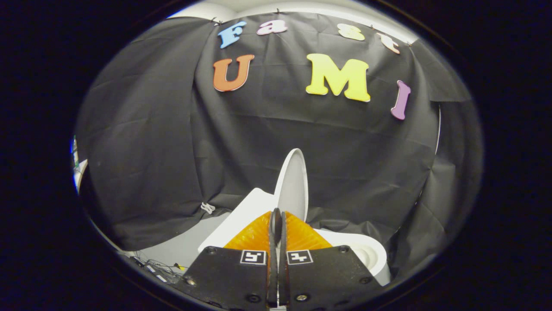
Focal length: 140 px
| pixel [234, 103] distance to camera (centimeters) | 89.4 |
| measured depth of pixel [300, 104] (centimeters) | 78.9 |
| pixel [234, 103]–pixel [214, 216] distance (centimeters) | 109.8 |
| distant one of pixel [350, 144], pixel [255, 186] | pixel [255, 186] |
